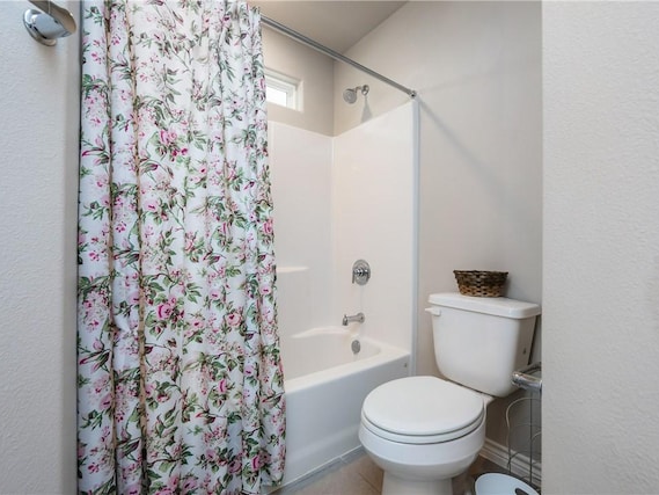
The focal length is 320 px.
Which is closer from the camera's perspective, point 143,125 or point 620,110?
point 620,110

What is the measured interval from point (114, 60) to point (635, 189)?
1.38m

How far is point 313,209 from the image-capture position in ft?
7.73

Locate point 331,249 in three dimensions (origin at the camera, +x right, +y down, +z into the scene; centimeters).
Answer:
(2, 2, 244)

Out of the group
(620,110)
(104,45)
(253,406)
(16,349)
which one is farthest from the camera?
(253,406)

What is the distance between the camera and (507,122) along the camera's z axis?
1.48 meters

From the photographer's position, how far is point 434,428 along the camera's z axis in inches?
38.8

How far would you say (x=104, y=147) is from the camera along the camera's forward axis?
102cm

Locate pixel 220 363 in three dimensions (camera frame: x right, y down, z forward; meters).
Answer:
(-0.42, 0.45, 1.26)

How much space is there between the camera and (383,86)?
2.10 meters

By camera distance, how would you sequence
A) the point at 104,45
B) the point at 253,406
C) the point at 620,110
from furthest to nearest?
the point at 253,406 → the point at 104,45 → the point at 620,110

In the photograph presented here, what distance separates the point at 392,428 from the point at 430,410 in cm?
16

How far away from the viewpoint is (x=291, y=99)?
242 centimetres

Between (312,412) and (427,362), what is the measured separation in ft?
2.38

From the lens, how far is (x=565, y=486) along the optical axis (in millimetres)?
455

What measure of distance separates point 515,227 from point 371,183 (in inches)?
37.5

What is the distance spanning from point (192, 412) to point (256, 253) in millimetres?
631

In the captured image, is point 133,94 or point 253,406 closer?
point 133,94

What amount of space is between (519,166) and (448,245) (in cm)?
51

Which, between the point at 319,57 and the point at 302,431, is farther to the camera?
the point at 319,57

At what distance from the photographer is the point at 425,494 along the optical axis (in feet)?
3.52

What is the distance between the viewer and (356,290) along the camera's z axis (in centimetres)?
222

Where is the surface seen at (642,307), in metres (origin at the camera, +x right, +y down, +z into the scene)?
(0.39, 0.07, 0.38)
